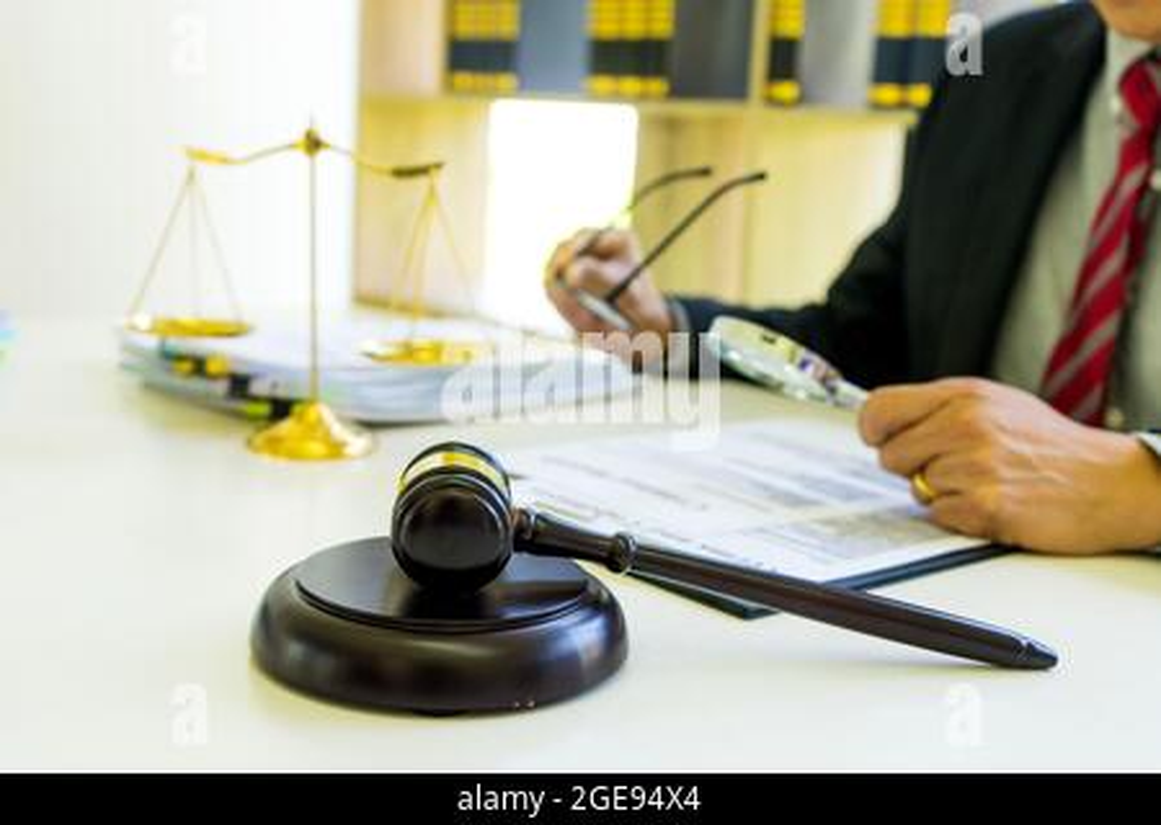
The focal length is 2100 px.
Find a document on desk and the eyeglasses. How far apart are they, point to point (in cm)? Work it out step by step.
Document on desk: at (746, 501), depth ≈ 103.5 cm
Eyeglasses: at (661, 248), depth ≈ 127.1 cm
Difference in the image plane ≈ 14.7 cm
Depth difference = 127.1 − 103.5 = 23.6 cm
Distance = √(difference in the image plane² + depth difference²) = √(14.7² + 23.6²) = 27.8 cm
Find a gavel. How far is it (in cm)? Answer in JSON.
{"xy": [491, 527], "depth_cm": 81.9}
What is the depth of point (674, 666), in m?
0.84
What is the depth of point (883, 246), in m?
1.50
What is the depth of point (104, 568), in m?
0.91
